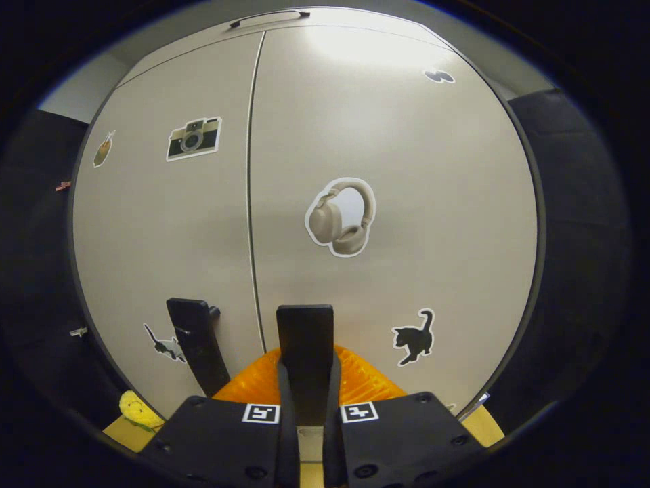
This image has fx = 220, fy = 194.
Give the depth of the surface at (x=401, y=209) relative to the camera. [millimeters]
135 mm
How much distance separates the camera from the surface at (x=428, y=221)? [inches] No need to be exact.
5 in
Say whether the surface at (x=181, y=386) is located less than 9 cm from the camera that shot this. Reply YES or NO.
NO
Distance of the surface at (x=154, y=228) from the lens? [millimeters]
132 mm
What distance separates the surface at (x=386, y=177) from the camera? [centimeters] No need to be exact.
13 cm
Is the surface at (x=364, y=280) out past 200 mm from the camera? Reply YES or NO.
NO
